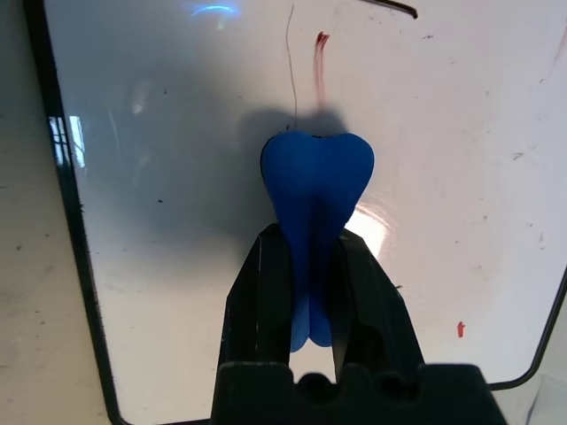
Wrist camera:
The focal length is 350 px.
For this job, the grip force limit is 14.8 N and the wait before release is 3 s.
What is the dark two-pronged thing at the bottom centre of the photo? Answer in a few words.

A gripper's jaws

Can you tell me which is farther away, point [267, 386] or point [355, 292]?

point [355, 292]

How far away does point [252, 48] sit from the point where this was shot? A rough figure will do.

0.10 m

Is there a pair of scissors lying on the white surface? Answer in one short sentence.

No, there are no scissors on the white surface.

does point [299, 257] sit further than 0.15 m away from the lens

no

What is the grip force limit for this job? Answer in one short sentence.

The grip force limit is 14.8 N.

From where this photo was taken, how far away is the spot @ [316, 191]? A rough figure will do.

0.10 m

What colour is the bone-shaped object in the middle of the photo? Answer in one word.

Blue

